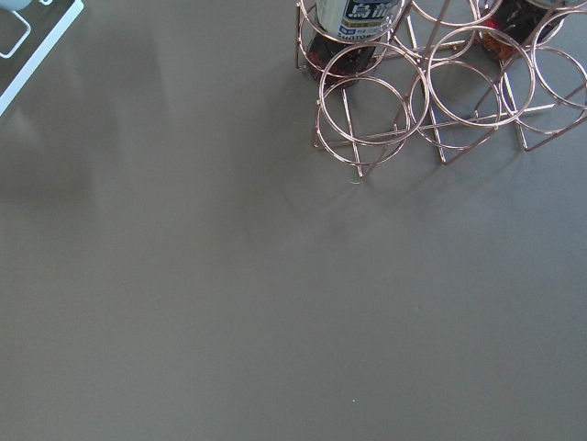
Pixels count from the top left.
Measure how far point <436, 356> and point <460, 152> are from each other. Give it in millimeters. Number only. 202
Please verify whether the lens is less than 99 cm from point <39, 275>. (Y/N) Y
